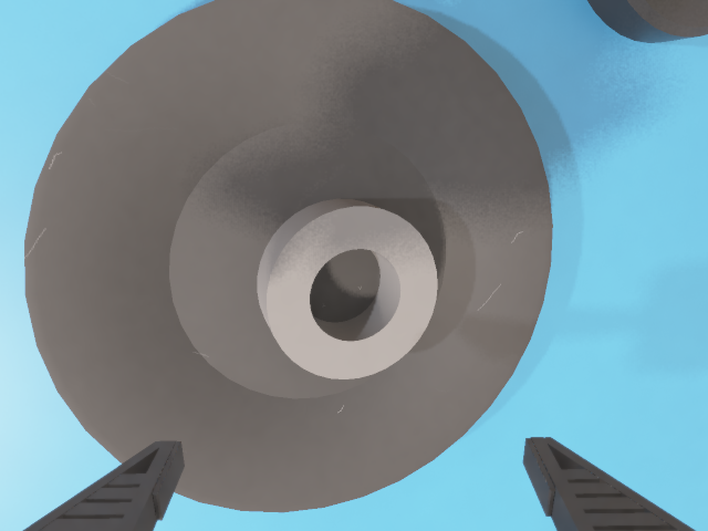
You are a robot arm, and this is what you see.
<question>between point <685, 408> and the plate located at <205, 212> which is further from camera</question>
<answer>point <685, 408></answer>
<question>how far away is point <703, 495> from the camera in this shot
Report lengths in millimeters.</question>
<answer>306</answer>
<question>Point <685, 408> from the plate located at <205, 212>, distance? Report lengths in millimeters.</question>
<answer>261</answer>
<question>How far back from the lens is point <309, 238>? Report lengths in millimeters.</question>
<answer>172</answer>
<question>In terms of distance to the camera, which is greater: point <279, 456> or point <41, 218>?</question>
<answer>point <279, 456></answer>
<question>Quick sanity check: point <121, 132> more than 270 millimetres out from the camera?</question>
<answer>no</answer>
